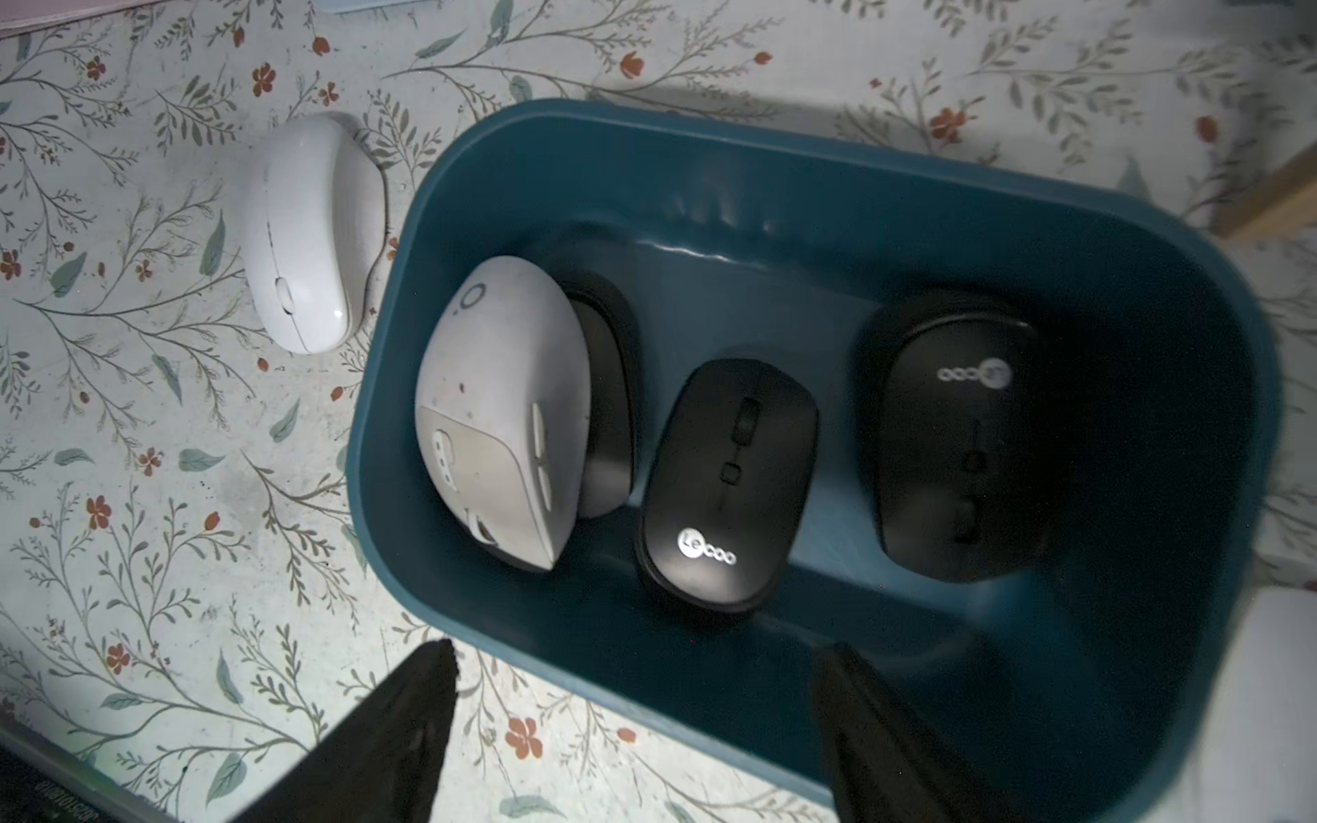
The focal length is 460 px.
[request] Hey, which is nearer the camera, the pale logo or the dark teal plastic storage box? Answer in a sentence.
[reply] The closer one is the dark teal plastic storage box.
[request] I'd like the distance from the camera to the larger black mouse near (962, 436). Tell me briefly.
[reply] 14.9 cm from the camera.
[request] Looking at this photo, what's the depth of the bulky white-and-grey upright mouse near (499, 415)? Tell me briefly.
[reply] Maybe 13.8 cm.
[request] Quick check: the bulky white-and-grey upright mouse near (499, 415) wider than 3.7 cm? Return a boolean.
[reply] true
